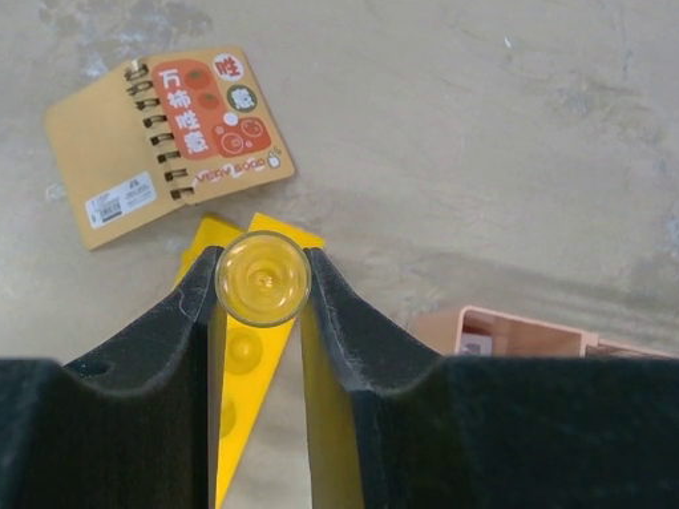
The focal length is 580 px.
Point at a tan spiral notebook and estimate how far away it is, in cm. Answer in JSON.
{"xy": [162, 136], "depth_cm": 36.5}
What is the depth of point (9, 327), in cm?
36.4
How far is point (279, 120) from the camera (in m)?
0.402
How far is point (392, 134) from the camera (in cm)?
40.2
